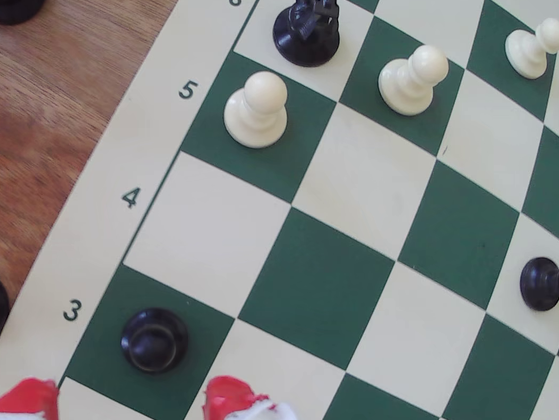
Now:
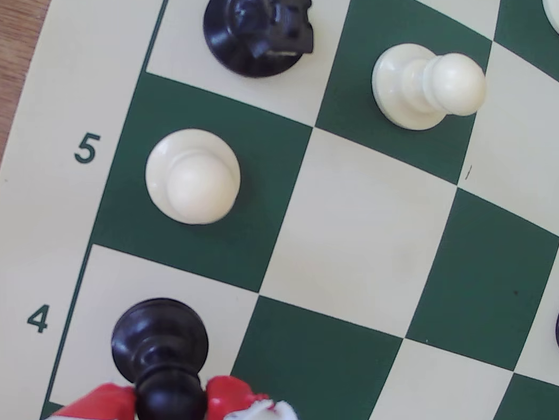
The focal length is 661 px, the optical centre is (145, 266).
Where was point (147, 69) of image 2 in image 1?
[234, 50]
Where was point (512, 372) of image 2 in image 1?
[484, 312]
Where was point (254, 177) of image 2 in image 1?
[295, 128]
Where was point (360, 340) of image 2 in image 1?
[361, 258]
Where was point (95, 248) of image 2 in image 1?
[181, 153]
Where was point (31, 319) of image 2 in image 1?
[125, 197]
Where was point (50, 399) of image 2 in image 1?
[124, 262]
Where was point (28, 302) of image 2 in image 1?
[125, 183]
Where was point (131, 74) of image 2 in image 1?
[223, 51]
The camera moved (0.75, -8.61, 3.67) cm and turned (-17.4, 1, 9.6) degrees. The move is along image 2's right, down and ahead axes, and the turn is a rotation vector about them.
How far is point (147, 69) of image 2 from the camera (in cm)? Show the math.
Match in image 1: (234, 50)
Lens distortion: too large to triangulate
Estimated depth ~ 12.8 cm
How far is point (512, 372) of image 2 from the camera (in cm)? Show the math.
Match in image 1: (484, 312)
Lens distortion: too large to triangulate
Estimated depth ~ 14.4 cm
